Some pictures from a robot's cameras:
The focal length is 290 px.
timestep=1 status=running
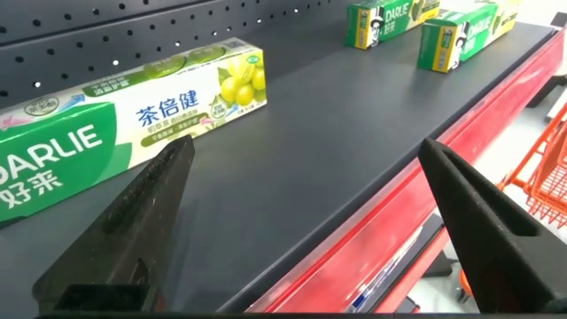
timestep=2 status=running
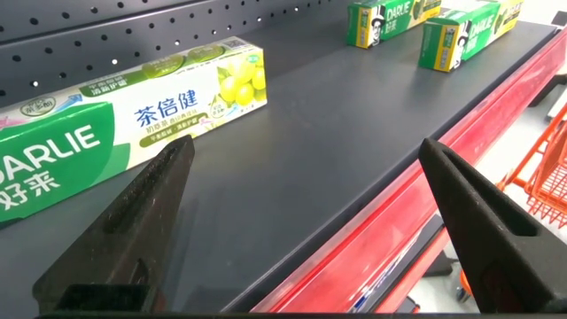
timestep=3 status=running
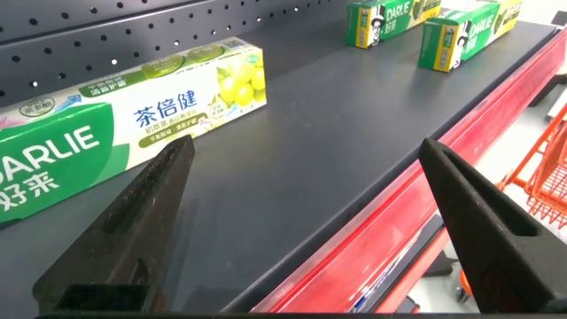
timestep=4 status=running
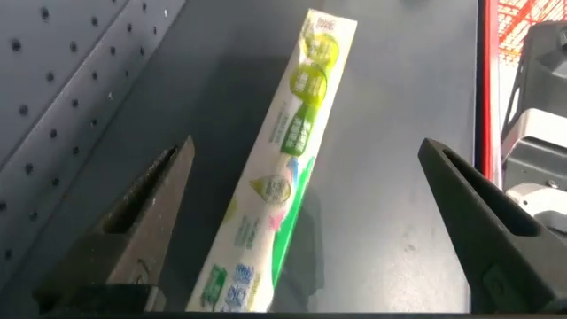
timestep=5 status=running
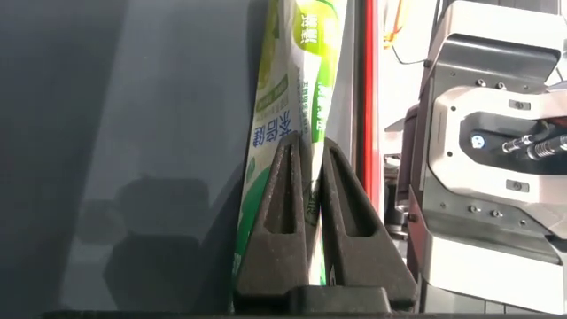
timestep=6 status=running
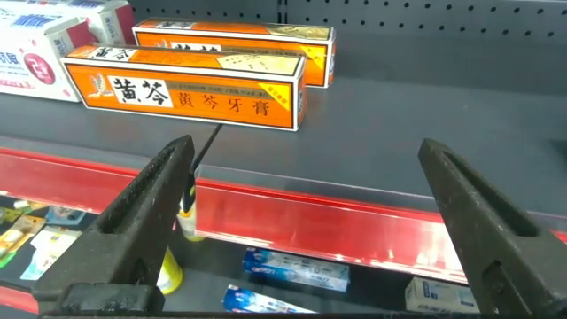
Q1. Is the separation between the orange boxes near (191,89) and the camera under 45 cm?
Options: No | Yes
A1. Yes

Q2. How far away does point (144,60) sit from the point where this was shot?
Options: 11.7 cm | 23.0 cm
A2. 23.0 cm

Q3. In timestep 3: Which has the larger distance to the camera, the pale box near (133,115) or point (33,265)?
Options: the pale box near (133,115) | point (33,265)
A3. the pale box near (133,115)

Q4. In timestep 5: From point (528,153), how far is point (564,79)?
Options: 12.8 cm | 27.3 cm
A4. 12.8 cm

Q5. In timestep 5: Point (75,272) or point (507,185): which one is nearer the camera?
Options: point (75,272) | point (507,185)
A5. point (75,272)

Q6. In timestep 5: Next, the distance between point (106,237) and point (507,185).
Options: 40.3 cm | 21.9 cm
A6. 40.3 cm

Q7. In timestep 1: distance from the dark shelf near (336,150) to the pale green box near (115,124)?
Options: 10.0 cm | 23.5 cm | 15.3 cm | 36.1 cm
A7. 15.3 cm

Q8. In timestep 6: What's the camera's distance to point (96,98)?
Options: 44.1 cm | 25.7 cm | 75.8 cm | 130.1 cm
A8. 25.7 cm

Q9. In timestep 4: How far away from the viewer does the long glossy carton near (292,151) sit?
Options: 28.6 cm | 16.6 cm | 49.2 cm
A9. 16.6 cm

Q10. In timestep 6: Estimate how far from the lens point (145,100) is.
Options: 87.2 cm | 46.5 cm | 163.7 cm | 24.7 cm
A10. 24.7 cm

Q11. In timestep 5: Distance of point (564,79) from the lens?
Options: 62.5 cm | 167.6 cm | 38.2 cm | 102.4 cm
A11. 38.2 cm

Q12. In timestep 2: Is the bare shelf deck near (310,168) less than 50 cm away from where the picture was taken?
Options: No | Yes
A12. Yes

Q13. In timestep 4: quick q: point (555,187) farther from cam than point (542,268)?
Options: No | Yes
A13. Yes

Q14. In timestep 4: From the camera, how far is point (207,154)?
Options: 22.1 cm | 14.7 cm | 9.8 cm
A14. 22.1 cm

